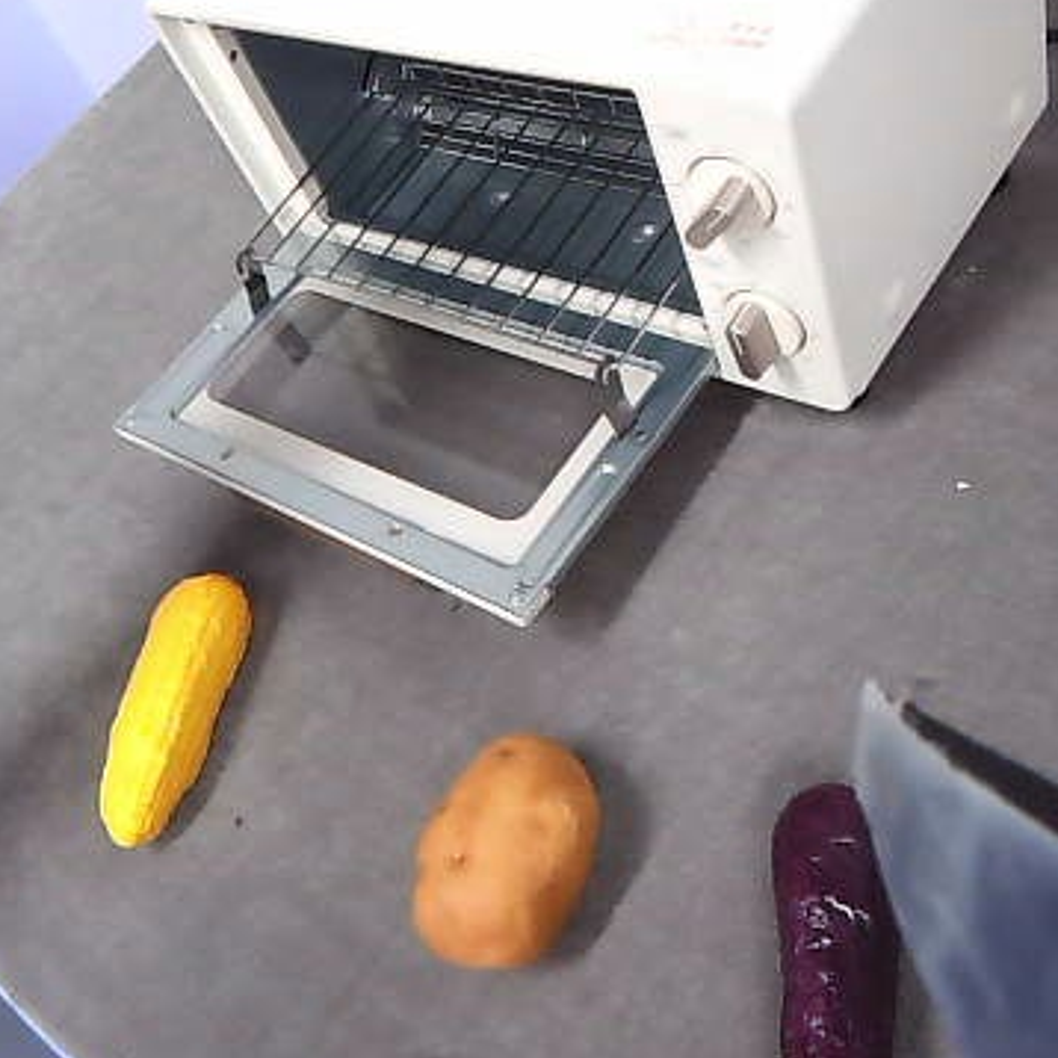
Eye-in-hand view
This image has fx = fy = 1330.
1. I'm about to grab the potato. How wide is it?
66 millimeters
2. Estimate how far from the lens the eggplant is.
443 millimeters
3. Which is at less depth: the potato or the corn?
the potato
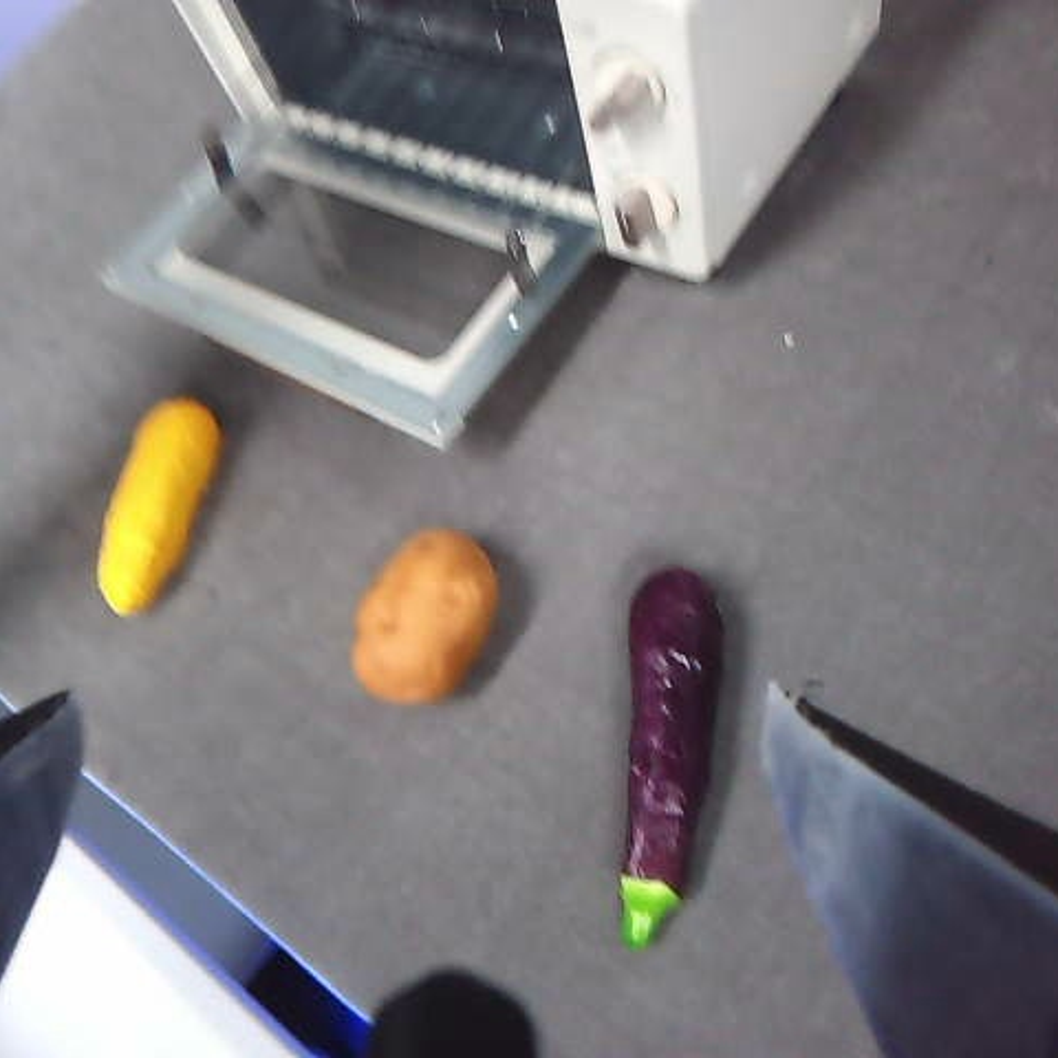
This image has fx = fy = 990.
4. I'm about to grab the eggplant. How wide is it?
35 millimeters
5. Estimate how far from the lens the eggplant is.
437 millimeters
